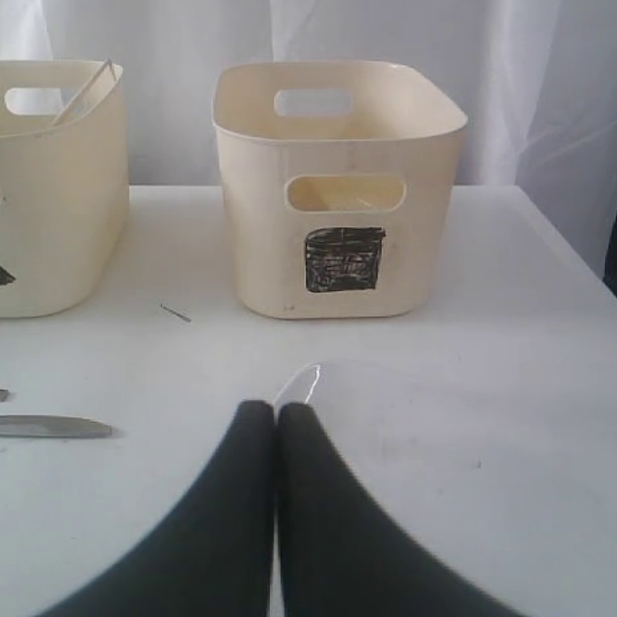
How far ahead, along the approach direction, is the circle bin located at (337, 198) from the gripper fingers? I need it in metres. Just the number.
0.40
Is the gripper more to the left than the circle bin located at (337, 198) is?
yes
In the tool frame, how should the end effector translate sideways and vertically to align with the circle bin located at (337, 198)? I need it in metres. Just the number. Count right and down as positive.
[0.06, 0.05]
